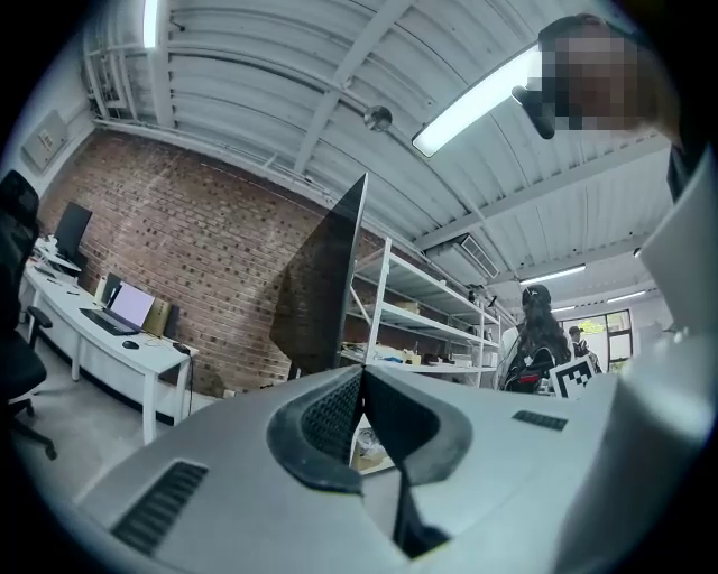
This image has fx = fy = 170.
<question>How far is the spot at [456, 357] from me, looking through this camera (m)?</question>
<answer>1.84</answer>
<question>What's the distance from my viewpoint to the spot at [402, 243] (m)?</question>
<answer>2.29</answer>
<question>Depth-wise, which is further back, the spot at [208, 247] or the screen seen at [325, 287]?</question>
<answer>spot at [208, 247]</answer>
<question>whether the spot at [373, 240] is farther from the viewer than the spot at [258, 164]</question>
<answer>yes</answer>
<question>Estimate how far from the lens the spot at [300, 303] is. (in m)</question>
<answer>0.74</answer>
